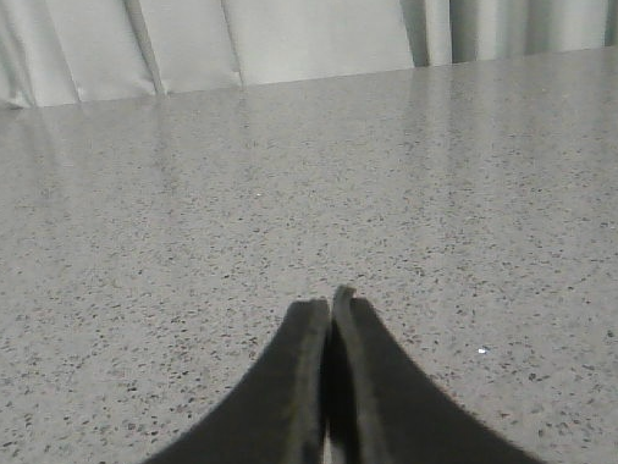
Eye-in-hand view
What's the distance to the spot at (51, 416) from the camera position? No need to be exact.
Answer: Approx. 23 cm
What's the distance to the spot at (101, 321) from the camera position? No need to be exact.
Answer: Approx. 28 cm
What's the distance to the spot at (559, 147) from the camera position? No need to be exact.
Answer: Approx. 40 cm
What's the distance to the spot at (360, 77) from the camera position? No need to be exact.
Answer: Approx. 64 cm
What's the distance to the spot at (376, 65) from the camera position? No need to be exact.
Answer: Approx. 66 cm
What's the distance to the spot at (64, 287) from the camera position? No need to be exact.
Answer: Approx. 31 cm
